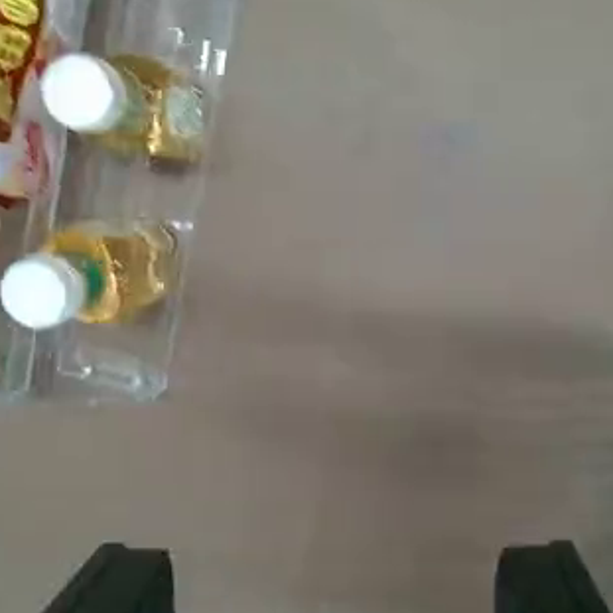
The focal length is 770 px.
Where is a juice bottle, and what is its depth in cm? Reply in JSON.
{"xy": [95, 272], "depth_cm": 46.4}
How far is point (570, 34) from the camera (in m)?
0.546
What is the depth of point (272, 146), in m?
0.567
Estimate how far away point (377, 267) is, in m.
0.580
